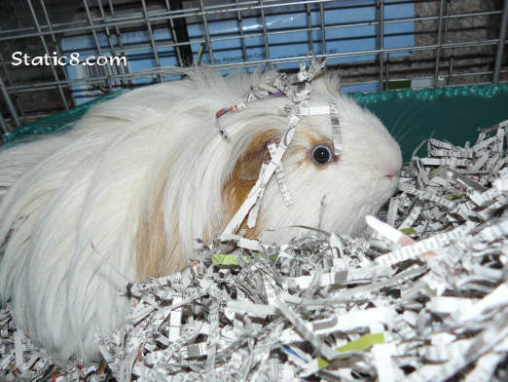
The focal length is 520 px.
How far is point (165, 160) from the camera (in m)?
0.27
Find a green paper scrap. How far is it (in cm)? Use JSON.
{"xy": [354, 347], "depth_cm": 20.7}
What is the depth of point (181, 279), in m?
0.26
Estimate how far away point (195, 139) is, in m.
0.27
